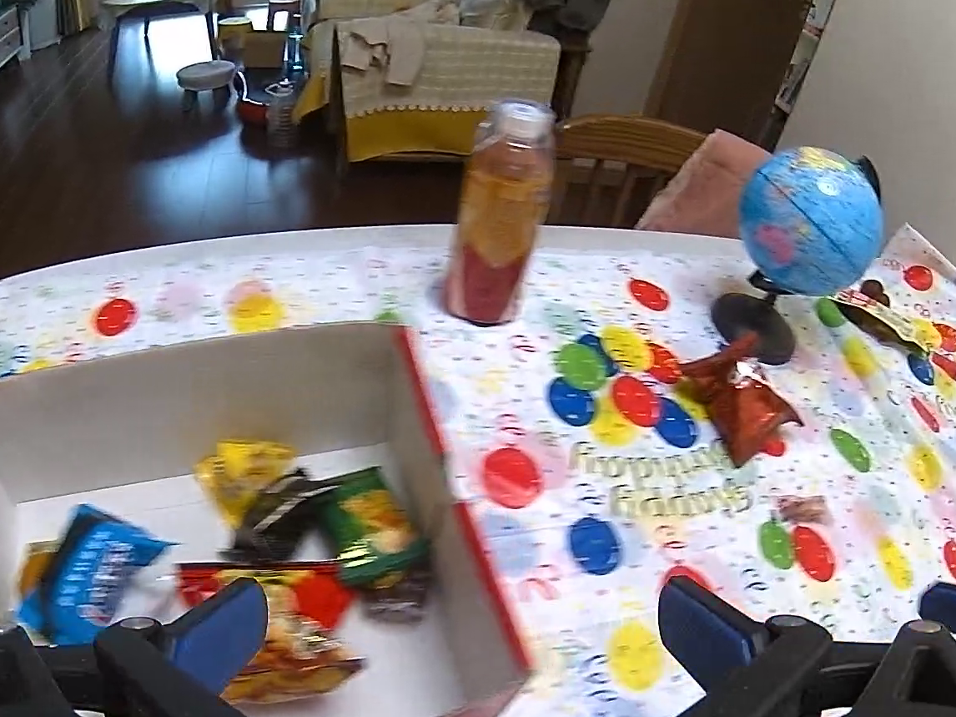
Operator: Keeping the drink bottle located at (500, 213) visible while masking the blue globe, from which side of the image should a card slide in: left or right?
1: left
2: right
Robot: 2: right
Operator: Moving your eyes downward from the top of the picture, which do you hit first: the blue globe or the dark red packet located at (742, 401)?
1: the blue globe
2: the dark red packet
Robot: 1: the blue globe
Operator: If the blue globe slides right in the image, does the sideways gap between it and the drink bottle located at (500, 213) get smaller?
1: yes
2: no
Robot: 2: no
